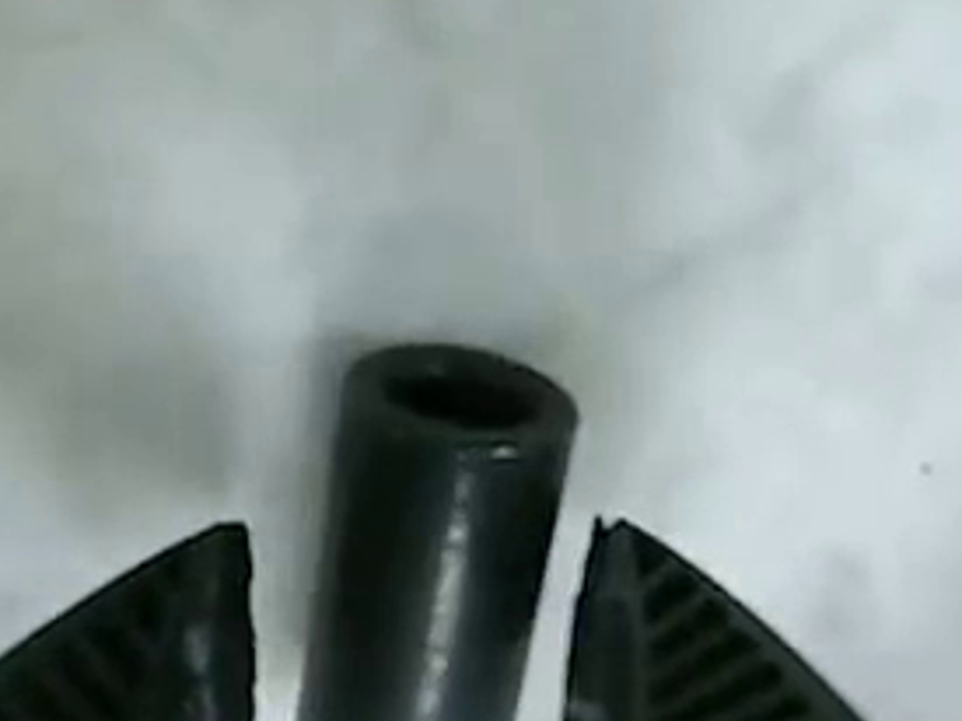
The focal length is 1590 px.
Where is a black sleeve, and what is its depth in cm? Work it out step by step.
Pixel: (432, 582)
Endpoints: (321, 563), (537, 605)
Size in pixels = sqrt((537 - 321)^2 + (605 - 563)^2) = 220 px
Physical size: about 1.7 cm
Depth = focal length * physical size / size in pixels = 1590 * 1.7 / 220 = 12.3 cm
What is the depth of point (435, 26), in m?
0.117
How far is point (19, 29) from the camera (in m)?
0.117
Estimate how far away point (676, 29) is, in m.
0.118
